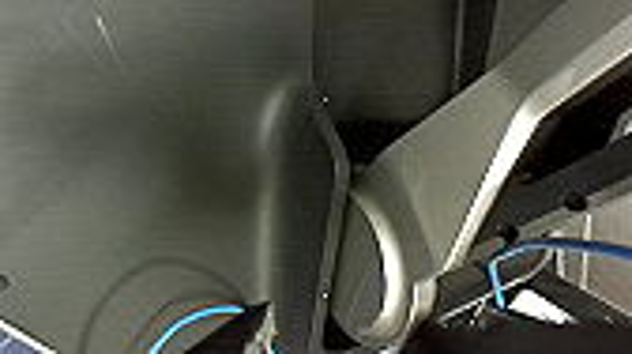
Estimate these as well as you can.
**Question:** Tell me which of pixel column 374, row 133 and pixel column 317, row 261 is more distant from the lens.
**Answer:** pixel column 374, row 133

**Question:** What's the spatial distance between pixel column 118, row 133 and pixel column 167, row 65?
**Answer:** 4.3 centimeters

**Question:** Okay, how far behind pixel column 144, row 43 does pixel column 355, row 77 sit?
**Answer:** 11.1 centimeters

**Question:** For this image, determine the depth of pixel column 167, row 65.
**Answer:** 17.7 centimeters

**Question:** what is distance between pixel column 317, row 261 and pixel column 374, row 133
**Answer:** 13.8 centimeters

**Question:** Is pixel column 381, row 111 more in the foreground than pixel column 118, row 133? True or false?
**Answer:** false

